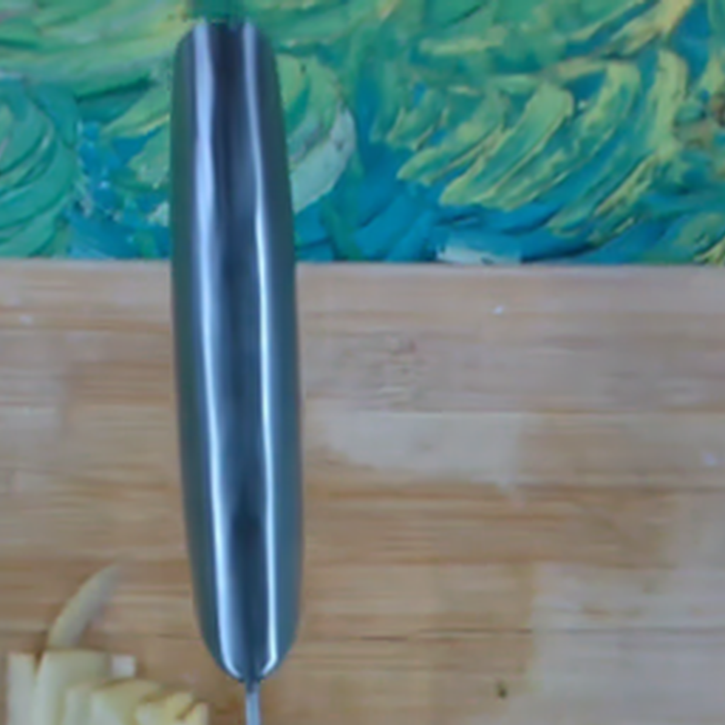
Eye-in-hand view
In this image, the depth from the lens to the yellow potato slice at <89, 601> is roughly 34.0 cm.
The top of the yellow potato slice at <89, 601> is 2.0 cm above the tabletop.
